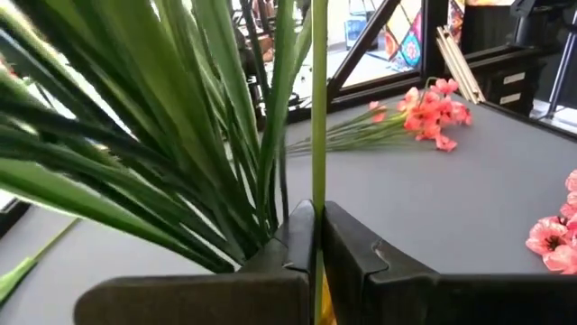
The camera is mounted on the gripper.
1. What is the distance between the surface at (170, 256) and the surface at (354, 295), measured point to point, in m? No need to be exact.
~0.28 meters
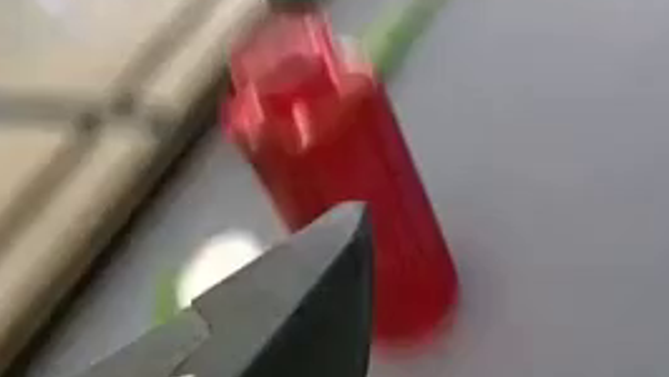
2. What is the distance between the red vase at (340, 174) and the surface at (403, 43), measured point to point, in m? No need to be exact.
~0.23 meters
